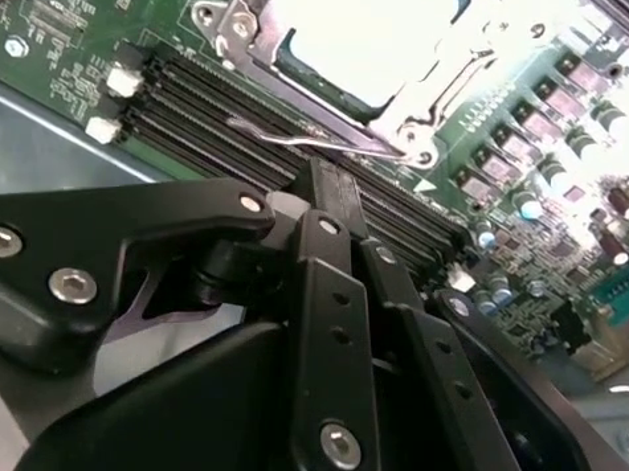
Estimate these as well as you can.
(1) i need the depth for the spot at pixel column 310, row 203
[A] 30.6 centimetres
[B] 14.0 centimetres
[C] 67.0 centimetres
Solution: [B]
(2) i need the depth for the spot at pixel column 13, row 299
[A] 1.8 centimetres
[B] 6.7 centimetres
[C] 3.4 centimetres
[D] 12.9 centimetres
Solution: [B]
(3) i need the depth for the spot at pixel column 61, row 36
[A] 8.9 centimetres
[B] 17.7 centimetres
Solution: [B]
(4) i need the depth for the spot at pixel column 301, row 339
[A] 8.1 centimetres
[B] 3.8 centimetres
Solution: [A]
(5) i need the depth for the spot at pixel column 37, row 262
[A] 4.1 centimetres
[B] 1.3 centimetres
[C] 2.3 centimetres
[D] 7.3 centimetres
Solution: [D]
(6) i need the depth for the spot at pixel column 501, row 81
[A] 18.3 centimetres
[B] 6.6 centimetres
[C] 11.0 centimetres
[D] 3.9 centimetres
Solution: [A]
(7) Tell me the distance from the camera to the spot at pixel column 560, row 306.
[A] 24.2 centimetres
[B] 42.0 centimetres
[C] 14.0 centimetres
Solution: [A]
(8) How far are the spot at pixel column 13, row 299 and the spot at pixel column 61, row 36 from each other?
[A] 23.5 centimetres
[B] 14.4 centimetres
Solution: [B]
